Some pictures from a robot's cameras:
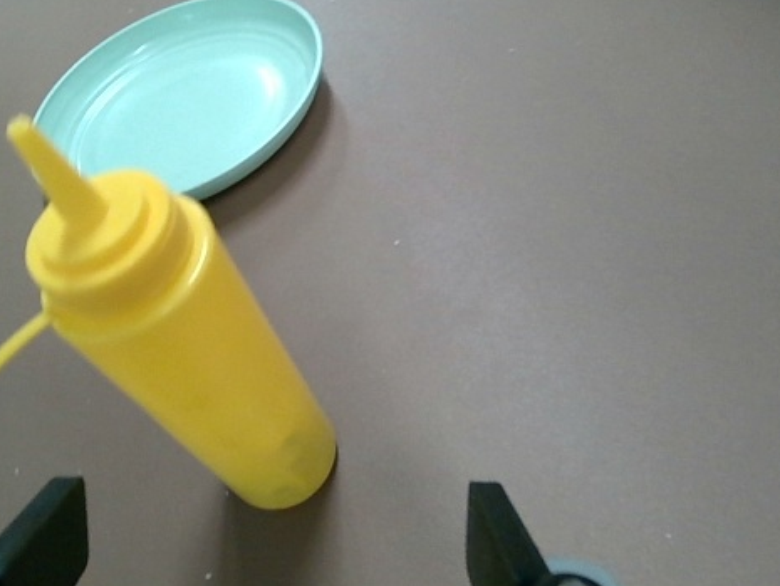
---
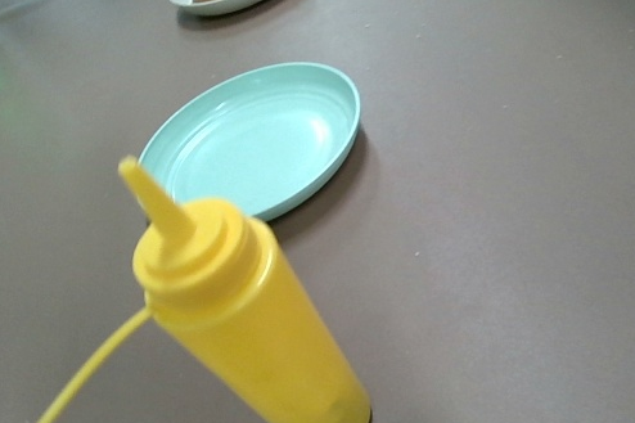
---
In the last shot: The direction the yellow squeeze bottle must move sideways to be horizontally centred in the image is right.
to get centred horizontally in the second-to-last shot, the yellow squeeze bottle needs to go right.
